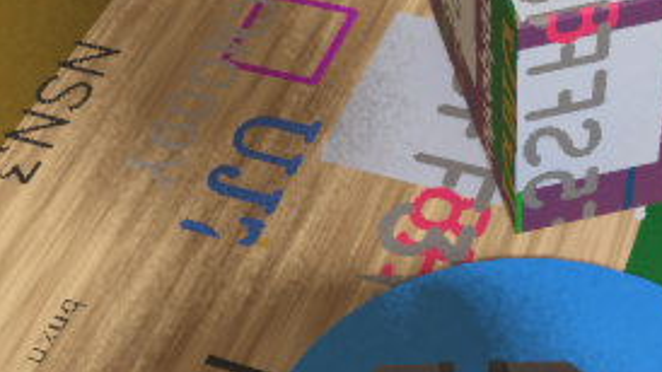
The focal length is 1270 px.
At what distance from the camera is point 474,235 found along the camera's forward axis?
261mm

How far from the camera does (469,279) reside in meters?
0.249

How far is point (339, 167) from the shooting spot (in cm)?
27.7

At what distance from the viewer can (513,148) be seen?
24.2cm
